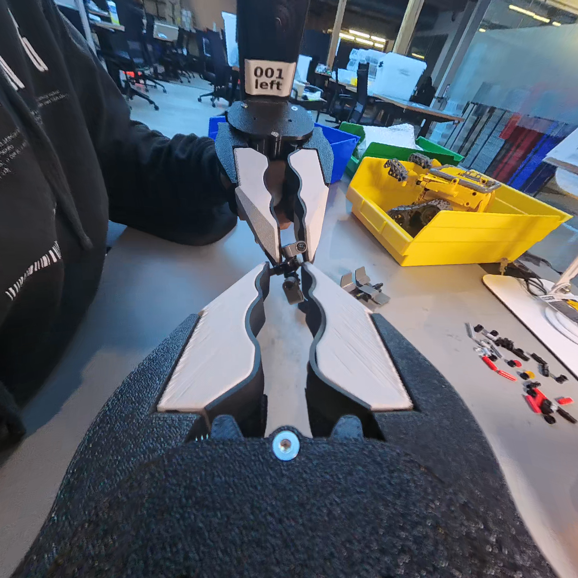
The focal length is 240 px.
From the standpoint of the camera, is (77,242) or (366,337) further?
(77,242)

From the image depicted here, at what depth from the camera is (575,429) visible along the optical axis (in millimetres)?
231

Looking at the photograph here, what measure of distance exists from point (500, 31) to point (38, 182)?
651.0cm

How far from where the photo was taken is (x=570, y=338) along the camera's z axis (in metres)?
0.317

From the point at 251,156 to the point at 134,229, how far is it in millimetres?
243

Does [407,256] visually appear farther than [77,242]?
Yes

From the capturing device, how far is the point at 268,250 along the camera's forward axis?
6.26 inches

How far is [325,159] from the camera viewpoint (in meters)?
0.195

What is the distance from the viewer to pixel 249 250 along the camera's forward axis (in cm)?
35.0

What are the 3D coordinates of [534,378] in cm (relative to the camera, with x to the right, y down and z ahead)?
(27.0, 9.9, 26.7)

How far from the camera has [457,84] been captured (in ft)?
14.945

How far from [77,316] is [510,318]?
20.23 inches

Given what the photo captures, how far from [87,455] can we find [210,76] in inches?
189.83

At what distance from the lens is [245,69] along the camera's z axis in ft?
0.615

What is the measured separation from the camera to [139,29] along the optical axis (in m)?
3.236

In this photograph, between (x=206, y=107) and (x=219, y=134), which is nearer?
(x=219, y=134)

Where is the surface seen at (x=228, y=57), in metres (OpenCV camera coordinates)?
(-0.529, -2.042, 2.138)
